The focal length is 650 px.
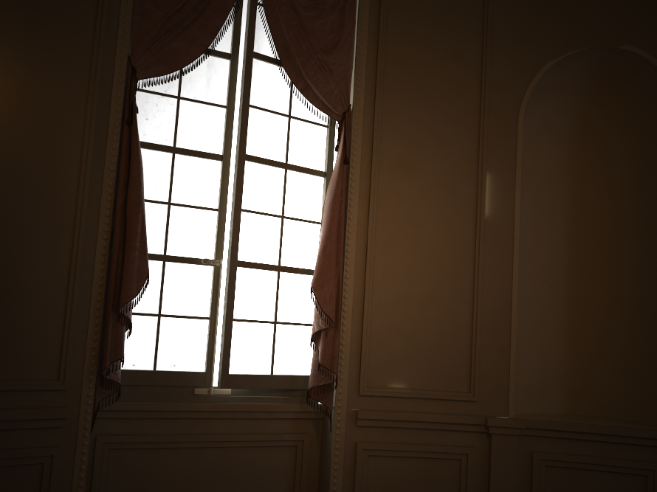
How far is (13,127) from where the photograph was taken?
10.1 feet

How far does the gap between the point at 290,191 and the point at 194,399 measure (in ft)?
4.38

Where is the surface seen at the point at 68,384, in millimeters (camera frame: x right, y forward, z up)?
(-1241, 3130, -663)

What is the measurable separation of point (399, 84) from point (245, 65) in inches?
36.9

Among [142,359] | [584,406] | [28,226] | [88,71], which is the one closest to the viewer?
[28,226]

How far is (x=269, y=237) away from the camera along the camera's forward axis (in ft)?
12.7

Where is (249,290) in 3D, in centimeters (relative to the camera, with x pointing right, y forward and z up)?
(-45, 377, -26)

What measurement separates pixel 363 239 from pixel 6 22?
2.12 metres

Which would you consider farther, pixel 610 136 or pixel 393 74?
pixel 610 136

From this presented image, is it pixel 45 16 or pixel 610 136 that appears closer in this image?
pixel 45 16

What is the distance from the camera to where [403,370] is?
3.80 meters

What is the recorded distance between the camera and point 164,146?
3.73 m

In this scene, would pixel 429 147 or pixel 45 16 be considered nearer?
pixel 45 16

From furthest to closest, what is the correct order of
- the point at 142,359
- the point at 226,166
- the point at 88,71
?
the point at 226,166 > the point at 142,359 > the point at 88,71

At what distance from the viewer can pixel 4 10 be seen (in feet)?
10.1

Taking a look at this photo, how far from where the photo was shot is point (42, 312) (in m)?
3.10

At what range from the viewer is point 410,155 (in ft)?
13.0

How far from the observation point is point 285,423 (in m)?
3.86

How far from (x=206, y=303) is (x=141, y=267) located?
587mm

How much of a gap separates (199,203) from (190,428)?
1.27m

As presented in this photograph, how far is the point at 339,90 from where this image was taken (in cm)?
395

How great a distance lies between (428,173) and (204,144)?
4.40 feet

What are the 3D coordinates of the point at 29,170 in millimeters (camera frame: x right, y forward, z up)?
(-1403, 3112, 357)
